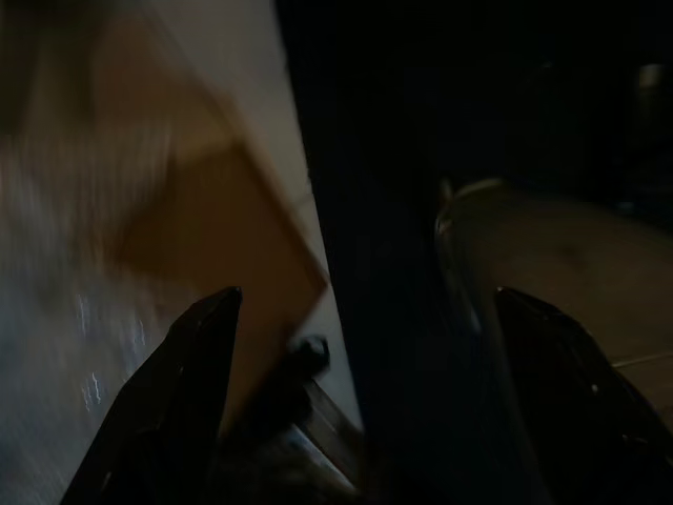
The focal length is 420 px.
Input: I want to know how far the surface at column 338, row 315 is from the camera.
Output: about 73 cm
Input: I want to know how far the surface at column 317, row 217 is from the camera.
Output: about 63 cm
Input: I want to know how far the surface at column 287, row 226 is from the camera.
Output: about 56 cm
